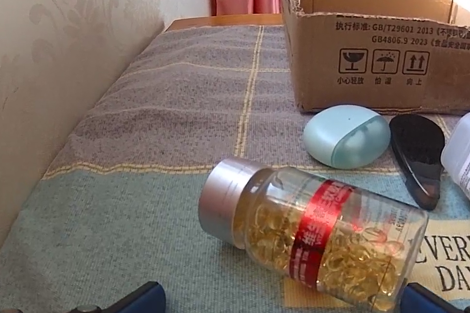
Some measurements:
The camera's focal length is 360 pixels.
**Would the pill bottle located at [348, 241] make it through a 10 centimeters-wide passage?**
yes

**Guess how far the cardboard box located at [385, 45] is from the lens. A rough figure will do. Reply in plain English.**
Approximately 23 centimeters.

**Estimate the distance between the camera and the pill bottle located at [348, 241]. A rough figure will do. Reply in plain English.**
I'd estimate 13 centimeters.

